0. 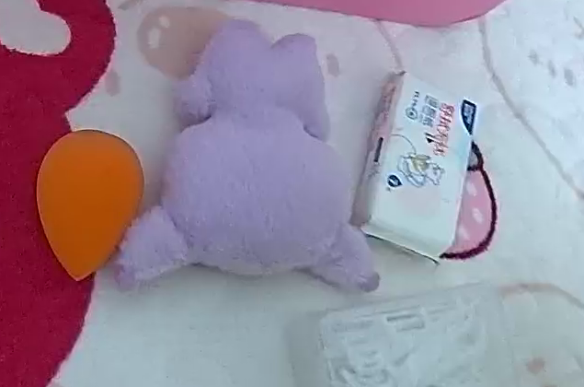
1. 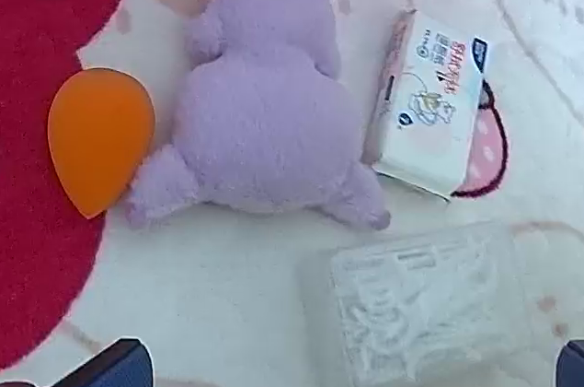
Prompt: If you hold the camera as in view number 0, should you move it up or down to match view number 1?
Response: down

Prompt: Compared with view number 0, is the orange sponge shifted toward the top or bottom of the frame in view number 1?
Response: top

